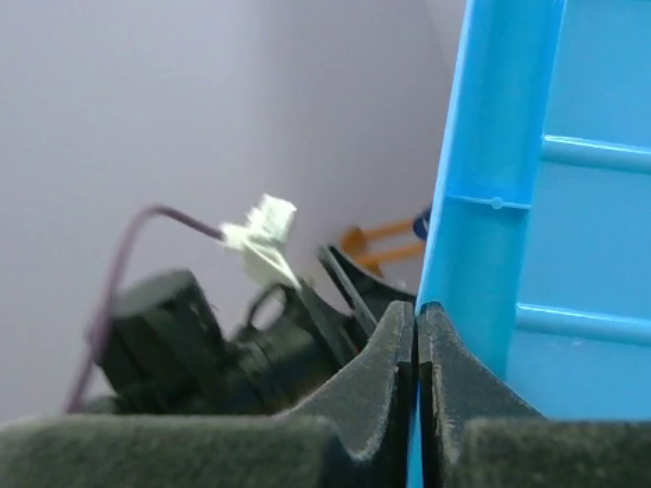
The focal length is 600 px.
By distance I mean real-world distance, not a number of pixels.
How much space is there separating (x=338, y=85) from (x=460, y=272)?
72.4 centimetres

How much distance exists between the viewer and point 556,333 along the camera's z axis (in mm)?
167

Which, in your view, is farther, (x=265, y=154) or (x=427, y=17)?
(x=427, y=17)

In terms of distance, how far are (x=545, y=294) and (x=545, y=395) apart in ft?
0.10

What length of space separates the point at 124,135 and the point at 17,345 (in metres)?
0.24

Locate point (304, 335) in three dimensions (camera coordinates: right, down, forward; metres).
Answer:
(-0.013, 0.062, 0.416)

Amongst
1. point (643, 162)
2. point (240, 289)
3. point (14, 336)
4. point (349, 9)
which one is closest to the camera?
point (643, 162)

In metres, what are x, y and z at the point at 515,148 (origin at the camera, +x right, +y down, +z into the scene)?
(0.053, -0.027, 0.164)

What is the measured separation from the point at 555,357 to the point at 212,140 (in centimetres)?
64.5

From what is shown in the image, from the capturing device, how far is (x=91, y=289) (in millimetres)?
699

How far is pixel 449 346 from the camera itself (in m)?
0.11

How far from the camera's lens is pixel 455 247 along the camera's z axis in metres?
0.16

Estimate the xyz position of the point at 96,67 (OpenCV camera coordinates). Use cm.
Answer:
(-24.0, -18.8, 68.8)

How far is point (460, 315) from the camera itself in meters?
0.16

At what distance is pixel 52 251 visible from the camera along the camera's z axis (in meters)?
0.68

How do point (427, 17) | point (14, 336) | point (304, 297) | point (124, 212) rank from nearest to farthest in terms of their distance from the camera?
point (304, 297)
point (14, 336)
point (124, 212)
point (427, 17)

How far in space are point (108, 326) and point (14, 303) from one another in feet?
1.12

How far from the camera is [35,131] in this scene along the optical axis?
2.170 ft

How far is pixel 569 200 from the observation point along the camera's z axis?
0.17 m

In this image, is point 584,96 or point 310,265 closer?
point 584,96

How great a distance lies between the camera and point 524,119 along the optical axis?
16.5 centimetres

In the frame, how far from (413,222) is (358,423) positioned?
2.576 ft
